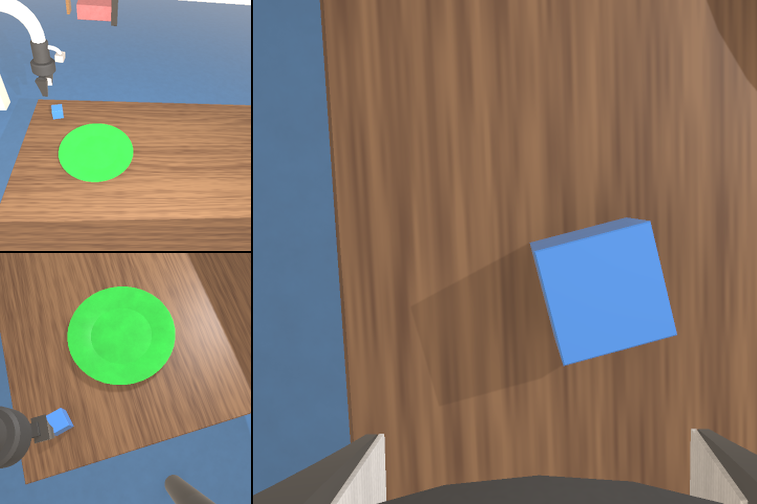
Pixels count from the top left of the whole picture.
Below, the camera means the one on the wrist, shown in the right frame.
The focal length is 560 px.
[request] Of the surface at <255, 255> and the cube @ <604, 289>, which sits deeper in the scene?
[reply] The surface at <255, 255>
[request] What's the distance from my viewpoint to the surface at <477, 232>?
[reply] 231 mm
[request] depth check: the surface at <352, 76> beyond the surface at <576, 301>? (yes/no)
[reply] Yes
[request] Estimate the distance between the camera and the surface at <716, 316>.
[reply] 233 mm
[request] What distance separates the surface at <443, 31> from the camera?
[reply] 224 mm
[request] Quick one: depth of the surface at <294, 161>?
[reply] 908 mm
